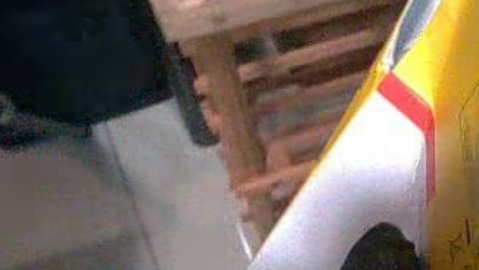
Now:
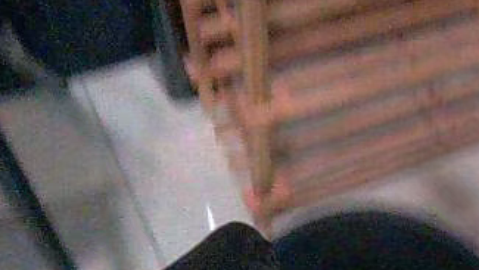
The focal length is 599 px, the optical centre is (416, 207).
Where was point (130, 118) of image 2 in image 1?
[150, 162]
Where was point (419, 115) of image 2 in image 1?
hidden
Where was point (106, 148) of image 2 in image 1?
[125, 195]
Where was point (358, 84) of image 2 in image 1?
hidden
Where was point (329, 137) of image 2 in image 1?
hidden
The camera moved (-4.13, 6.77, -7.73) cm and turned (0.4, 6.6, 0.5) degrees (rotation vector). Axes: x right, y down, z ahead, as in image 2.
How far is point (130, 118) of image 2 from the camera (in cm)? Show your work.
Same point in image 1: (150, 162)
Lens distortion: small
Corrected for the turn = (150, 162) rotated by (-0.4, -6.6, -0.5) degrees = (62, 166)
Disparity in x = 62 - 130 = -68 px
Pixels from centre = 62 - 416 = -354 px
Depth = (focal length * move right - pixels from centre * move ahead) / disparity = (599 * (-4.13) - (-354) * (-7.73)) / (-68) = (-2473.87 - 2736.42) / (-68) = -5210.29 / (-68) = 76.6 cm
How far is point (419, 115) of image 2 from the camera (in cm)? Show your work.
Same point in image 1: hidden, so can't triangulate
Depth by eye ≈ 86.1 cm
